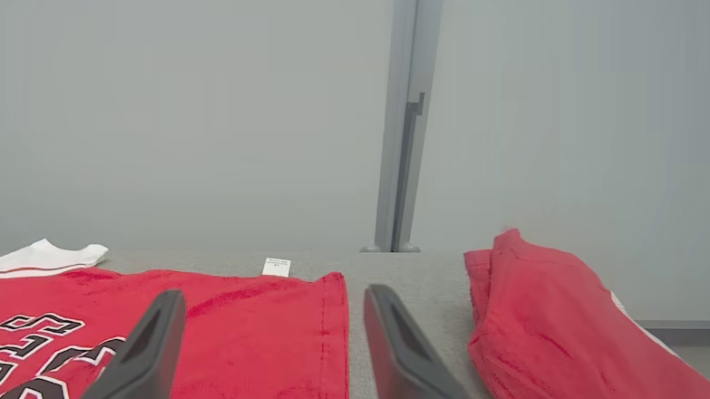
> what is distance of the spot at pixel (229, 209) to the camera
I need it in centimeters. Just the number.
76.2
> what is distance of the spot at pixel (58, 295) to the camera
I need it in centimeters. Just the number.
35.3
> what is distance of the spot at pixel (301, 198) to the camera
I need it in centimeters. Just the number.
77.3
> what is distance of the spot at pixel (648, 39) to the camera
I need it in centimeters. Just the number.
74.9
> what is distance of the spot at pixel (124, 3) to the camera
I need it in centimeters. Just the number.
64.1
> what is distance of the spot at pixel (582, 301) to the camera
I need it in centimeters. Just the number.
32.6
